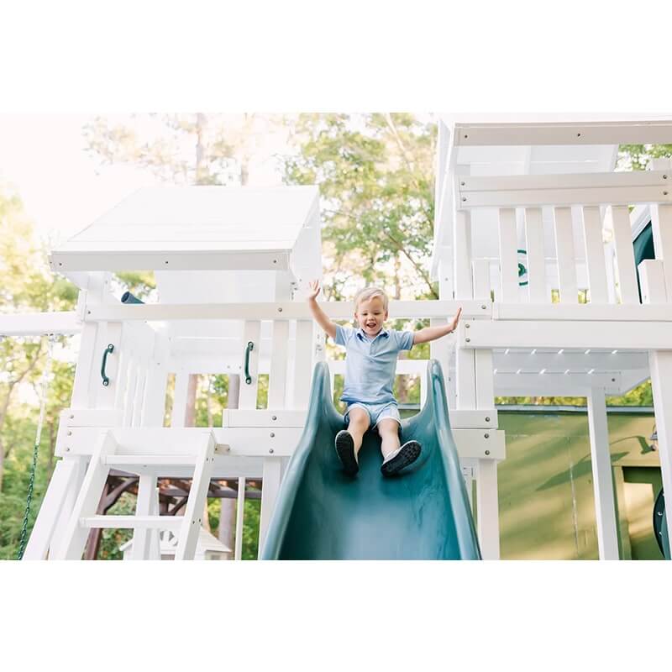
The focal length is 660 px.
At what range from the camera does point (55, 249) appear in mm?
3092

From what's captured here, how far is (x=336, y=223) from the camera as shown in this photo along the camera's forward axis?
1255cm

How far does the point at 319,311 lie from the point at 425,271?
942cm

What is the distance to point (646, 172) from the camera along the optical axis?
3291 mm

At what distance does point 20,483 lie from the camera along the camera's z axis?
12.5 m

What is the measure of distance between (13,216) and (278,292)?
1089 centimetres

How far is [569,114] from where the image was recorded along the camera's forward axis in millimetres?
3988

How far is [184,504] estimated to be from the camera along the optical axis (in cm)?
944

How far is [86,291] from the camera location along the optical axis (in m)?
3.43

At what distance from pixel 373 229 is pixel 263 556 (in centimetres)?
1057

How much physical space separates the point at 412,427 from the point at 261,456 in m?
0.73

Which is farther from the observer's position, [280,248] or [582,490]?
[582,490]

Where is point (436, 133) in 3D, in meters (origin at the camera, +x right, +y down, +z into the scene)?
(2.00, -4.05, 13.22)

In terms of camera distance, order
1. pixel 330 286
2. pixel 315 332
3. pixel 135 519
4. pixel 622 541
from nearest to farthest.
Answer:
1. pixel 135 519
2. pixel 315 332
3. pixel 622 541
4. pixel 330 286

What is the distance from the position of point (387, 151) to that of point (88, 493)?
438 inches

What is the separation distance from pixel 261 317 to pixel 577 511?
434cm

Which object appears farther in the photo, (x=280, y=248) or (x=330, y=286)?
(x=330, y=286)

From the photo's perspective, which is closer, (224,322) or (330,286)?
(224,322)

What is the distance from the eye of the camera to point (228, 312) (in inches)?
131

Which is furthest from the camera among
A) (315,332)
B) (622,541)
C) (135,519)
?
(622,541)

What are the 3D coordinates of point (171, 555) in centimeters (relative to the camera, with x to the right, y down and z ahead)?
(-191, 255, 769)

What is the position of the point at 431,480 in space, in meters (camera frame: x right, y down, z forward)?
(0.39, 0.60, 2.74)

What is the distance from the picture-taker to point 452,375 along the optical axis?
427cm
